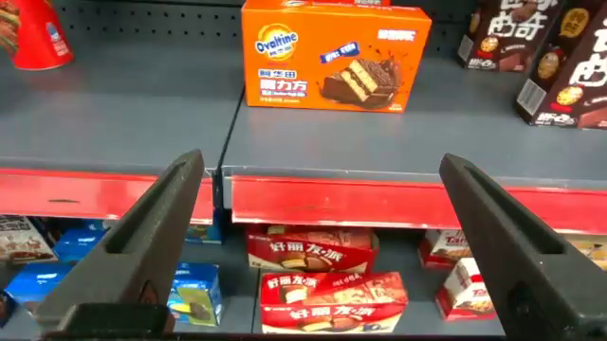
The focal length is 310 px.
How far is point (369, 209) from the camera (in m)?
0.260
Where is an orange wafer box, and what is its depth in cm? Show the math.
Pixel: (331, 55)
Opposite edges: (244, 51), (419, 59)
Size in the image = sqrt((419 - 244)^2 + (59 - 51)^2) = 175 px
Physical size ≈ 16.4 cm
Depth = focal length * physical size / size in the image = 310 * 16.4 / 175 = 29.1 cm
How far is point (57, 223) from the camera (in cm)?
58.8
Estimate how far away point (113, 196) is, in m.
0.254
